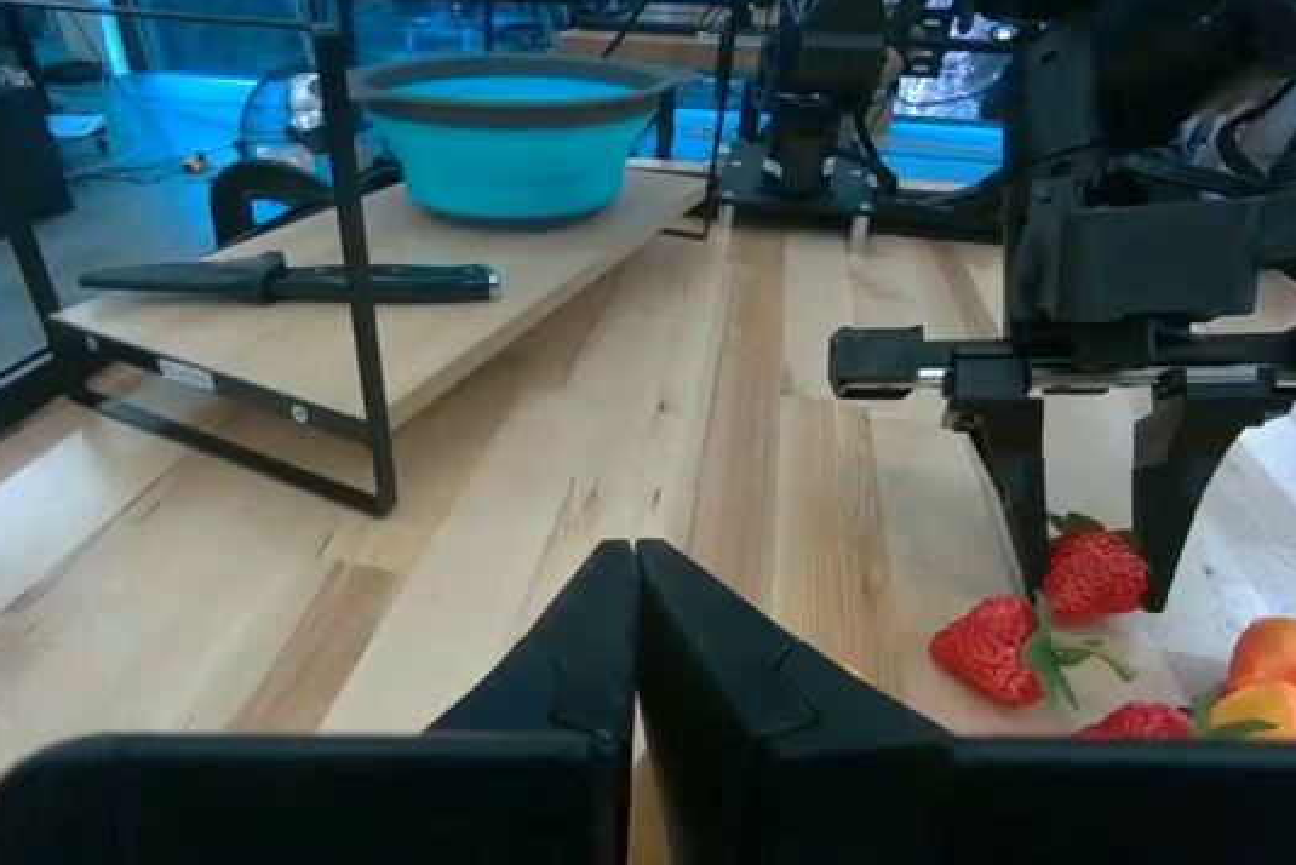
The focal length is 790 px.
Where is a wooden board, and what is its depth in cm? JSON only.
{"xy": [279, 345], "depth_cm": 35.1}
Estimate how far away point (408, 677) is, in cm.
25.4
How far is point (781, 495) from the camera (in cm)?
34.0
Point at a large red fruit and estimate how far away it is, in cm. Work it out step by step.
Pixel: (1096, 577)
Opposite edges: (1094, 522), (1094, 619)
Apparent size = 619 - 522 = 97 px
Physical size: about 3.5 cm
Distance from the camera = focal length * physical size / apparent size = 790 * 3.5 / 97 = 28.5 cm
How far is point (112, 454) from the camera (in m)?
0.356
